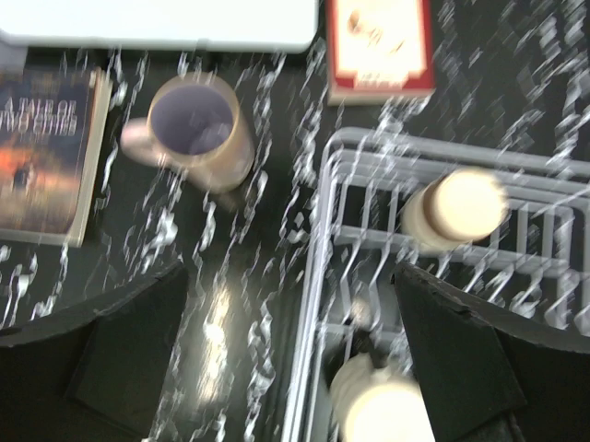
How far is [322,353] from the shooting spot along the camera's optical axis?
415mm

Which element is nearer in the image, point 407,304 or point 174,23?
point 407,304

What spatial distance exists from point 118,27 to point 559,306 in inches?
24.68

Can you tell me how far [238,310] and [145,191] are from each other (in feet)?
0.621

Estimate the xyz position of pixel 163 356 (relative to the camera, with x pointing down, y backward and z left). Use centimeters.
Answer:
(4.6, -12.4, 4.6)

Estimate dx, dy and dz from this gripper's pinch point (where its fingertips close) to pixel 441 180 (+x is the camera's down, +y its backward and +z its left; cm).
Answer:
(-6.2, -19.3, -14.0)

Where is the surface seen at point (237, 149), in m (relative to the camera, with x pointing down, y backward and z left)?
(-0.074, -0.357, 0.059)

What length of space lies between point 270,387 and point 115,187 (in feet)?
1.013

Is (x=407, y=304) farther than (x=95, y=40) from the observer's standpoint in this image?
No

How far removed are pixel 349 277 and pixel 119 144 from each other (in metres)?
0.336

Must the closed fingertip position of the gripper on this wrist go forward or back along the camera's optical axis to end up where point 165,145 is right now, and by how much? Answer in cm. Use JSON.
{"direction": "forward", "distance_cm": 19.3}

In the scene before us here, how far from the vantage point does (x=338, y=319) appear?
420 millimetres

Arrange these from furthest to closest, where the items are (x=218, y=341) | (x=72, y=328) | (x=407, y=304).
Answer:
(x=218, y=341), (x=407, y=304), (x=72, y=328)

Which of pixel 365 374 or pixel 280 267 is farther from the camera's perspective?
pixel 280 267

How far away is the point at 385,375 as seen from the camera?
31.3 cm

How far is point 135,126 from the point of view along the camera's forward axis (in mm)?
355

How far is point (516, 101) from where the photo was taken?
45.3cm

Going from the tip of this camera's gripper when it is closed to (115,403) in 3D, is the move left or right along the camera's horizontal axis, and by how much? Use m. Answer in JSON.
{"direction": "left", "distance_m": 0.044}

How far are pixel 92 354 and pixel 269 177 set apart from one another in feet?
1.240

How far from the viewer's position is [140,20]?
43.1 cm

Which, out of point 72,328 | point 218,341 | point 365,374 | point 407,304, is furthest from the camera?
point 218,341

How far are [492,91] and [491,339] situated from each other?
0.473m

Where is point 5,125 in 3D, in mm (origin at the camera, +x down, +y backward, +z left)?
(-123, -442, 362)

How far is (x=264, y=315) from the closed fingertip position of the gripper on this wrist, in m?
0.290

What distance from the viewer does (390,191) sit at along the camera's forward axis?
0.440 m

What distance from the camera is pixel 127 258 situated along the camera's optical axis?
43.7 centimetres

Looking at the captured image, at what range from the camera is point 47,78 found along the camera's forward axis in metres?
0.448
